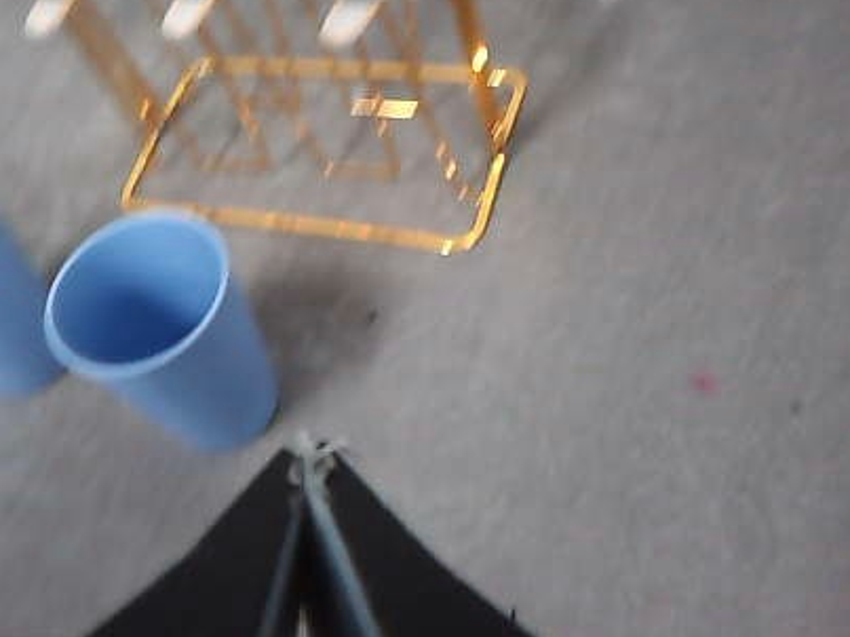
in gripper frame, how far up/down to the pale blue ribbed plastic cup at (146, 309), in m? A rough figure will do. down 0.11 m
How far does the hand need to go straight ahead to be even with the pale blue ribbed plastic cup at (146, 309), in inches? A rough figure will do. roughly 13 in
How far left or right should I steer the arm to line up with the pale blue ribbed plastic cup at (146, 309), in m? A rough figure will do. left 0.08 m
